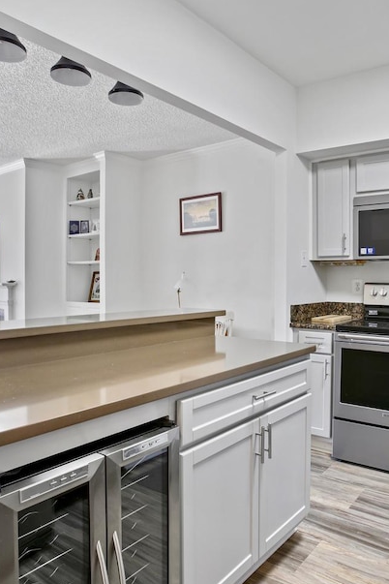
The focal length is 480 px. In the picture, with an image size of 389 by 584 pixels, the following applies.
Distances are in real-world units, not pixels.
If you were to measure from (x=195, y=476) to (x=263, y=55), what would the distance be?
2.56 m

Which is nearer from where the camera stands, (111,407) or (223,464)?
(111,407)

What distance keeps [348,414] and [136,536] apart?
215cm

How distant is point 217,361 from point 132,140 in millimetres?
3247

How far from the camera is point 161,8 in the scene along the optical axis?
7.68ft

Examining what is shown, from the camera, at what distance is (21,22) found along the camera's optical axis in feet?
5.81

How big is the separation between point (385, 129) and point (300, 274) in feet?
3.77

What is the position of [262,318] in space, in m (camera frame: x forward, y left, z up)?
(4.18, -0.60, -0.23)

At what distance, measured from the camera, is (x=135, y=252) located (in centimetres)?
532

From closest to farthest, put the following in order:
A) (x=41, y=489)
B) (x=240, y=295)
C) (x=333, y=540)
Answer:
(x=41, y=489)
(x=333, y=540)
(x=240, y=295)

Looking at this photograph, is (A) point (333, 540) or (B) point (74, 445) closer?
(B) point (74, 445)

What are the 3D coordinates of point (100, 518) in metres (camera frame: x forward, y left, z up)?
(1.21, 0.23, -0.56)

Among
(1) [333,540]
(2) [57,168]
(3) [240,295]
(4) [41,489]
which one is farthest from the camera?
(2) [57,168]

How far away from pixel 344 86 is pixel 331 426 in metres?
2.36

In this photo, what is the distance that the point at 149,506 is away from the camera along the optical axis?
1398 mm

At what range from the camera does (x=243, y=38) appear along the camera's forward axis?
9.14 ft

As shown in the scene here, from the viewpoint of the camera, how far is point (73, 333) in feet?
6.21

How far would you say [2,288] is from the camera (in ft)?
18.7

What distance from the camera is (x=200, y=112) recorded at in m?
2.62

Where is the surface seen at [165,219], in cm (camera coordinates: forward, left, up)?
(508, 29, 75)

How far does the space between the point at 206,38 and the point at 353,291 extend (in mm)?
2147

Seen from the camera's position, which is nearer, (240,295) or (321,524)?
(321,524)

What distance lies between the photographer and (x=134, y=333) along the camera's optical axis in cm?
216
